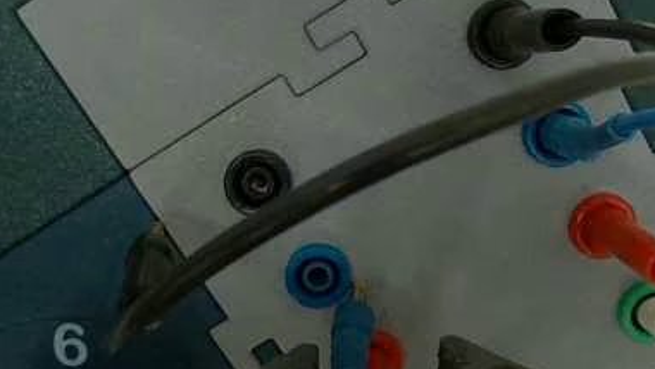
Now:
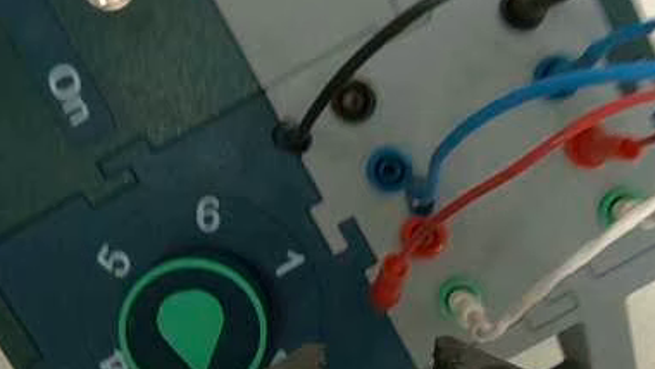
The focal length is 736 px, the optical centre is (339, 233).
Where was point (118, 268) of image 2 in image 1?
out of view
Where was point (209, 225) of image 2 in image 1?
[73, 358]
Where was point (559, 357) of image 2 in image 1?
out of view
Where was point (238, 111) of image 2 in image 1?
[95, 203]
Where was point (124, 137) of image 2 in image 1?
out of view
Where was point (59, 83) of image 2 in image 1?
out of view
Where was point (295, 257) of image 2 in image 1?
out of view
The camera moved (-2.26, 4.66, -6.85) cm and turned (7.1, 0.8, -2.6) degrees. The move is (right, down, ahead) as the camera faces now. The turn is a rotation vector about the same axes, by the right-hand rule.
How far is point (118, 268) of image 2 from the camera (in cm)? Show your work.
Same point in image 1: out of view, so can't triangulate
Depth by eye ≈ 22.4 cm
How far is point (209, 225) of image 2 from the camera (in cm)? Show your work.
Same point in image 1: (73, 358)
Lens distortion: small
Without the rotation = (73, 358) rotated by (-7.1, -0.8, 2.6) degrees = (46, 442)
Disparity in y = 442 - 225 = 217 px
Pixels from centre = 442 - 233 = 209 px
Depth = (focal length × move down - pixels from centre × move ahead) / disparity = (736 × 4.66 - 209 × (-6.85)) / 217 = (3429.76 - (-1431.65)) / 217 = 4861.41 / 217 = 22.4 cm
